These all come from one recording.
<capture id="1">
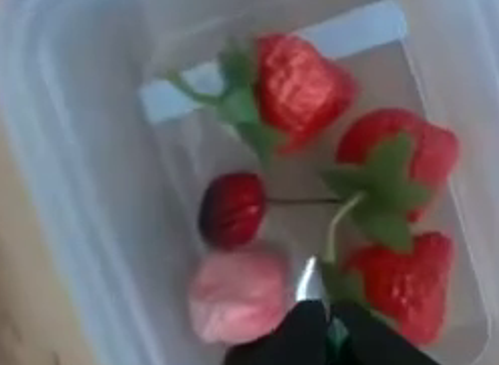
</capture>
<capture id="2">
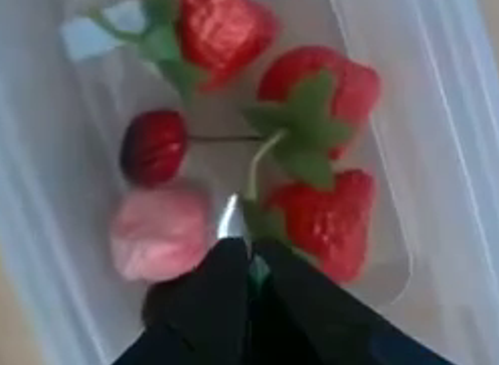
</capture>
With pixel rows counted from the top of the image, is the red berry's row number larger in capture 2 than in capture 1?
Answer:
No
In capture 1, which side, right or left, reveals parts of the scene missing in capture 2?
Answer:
Left
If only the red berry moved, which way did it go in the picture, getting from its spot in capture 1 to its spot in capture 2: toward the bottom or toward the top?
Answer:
Toward the top
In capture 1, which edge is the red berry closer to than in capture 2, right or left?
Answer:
Right
